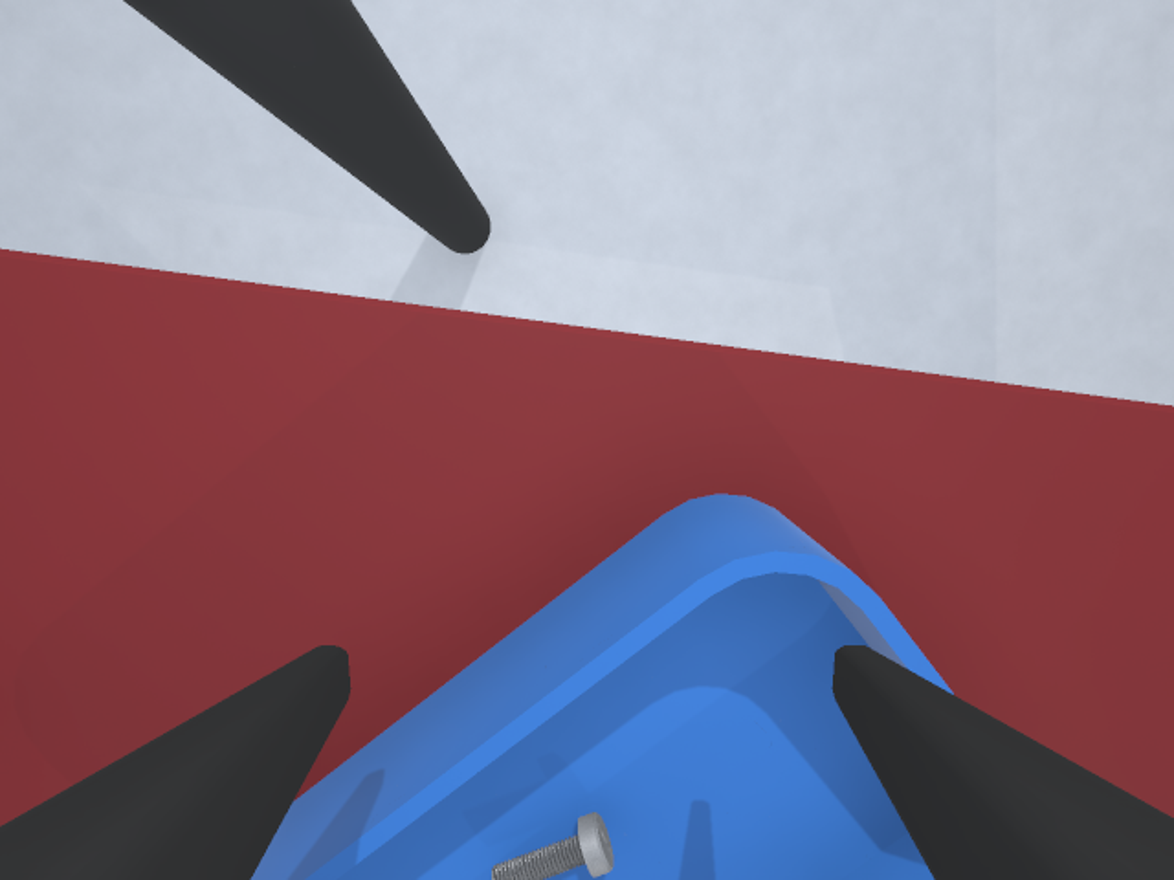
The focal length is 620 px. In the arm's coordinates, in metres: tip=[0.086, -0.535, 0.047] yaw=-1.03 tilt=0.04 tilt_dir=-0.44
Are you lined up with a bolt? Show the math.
Bolt: pixel (564, 855)
Going straight down, the gripper lands at: (582, 534)
Error right in the image ≈ -0.006 m
Error up in the image ≈ -0.090 m
Image right, in the arm's axes = (cos(yaw), sin(yaw)) = (cos(-1.03), sin(-1.03)) = (0.515, -0.857)
Image up, in the arm's axes = (-sin(yaw), cos(yaw)) = (0.857, 0.515)
Move = error right · image right + error up · image up = -0.006 · (0.515, -0.857) + (-0.090) · (0.857, 0.515) = (-0.080, -0.041) m
Target = tip + move = (0.086, -0.535) + (-0.080, -0.041) = (0.006, -0.576) m
Length of the move = √((-0.080)² + (-0.041)²) = 0.090 m
Lined up (within 0.02 m)? 0.090 ≥ 0.02, so no
